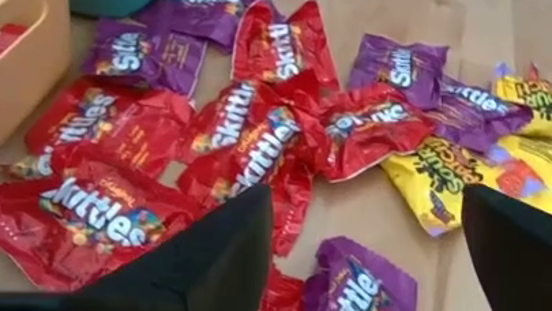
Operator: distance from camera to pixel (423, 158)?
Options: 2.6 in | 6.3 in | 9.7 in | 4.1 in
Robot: 9.7 in
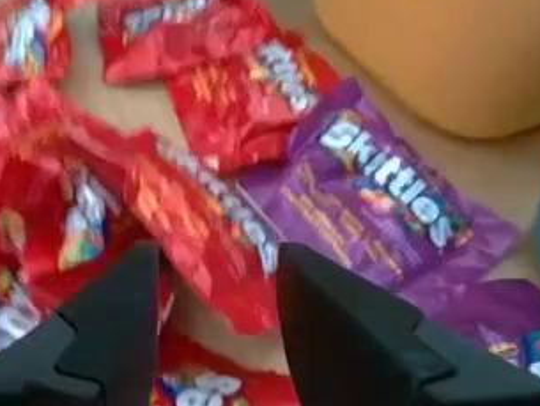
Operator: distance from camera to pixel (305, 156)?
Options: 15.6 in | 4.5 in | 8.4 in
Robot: 8.4 in
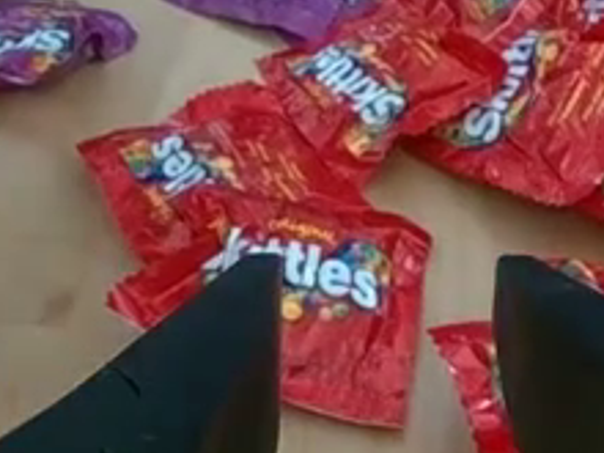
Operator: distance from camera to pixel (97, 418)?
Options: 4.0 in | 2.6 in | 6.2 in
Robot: 2.6 in
